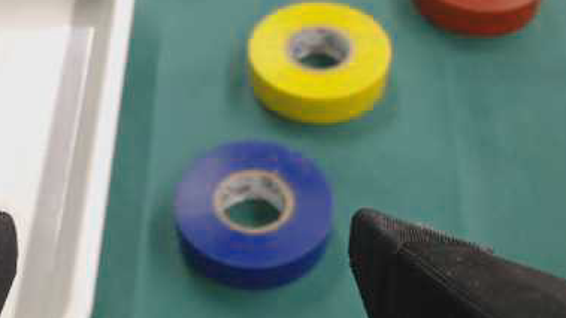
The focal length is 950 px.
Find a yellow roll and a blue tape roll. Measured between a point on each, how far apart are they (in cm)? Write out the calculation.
Yellow roll: at (320, 55), depth ≈ 52.5 cm
Blue tape roll: at (244, 257), depth ≈ 42.5 cm
Difference in the image plane ≈ 11.6 cm
Depth difference = 52.5 - 42.5 = 10.0 cm
Straight-line distance = √(difference in the image plane² + depth difference²) = √(11.6² + 10.0²) = 15.3 cm
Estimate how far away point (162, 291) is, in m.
0.44
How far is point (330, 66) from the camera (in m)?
0.52
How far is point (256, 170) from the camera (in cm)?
45.6
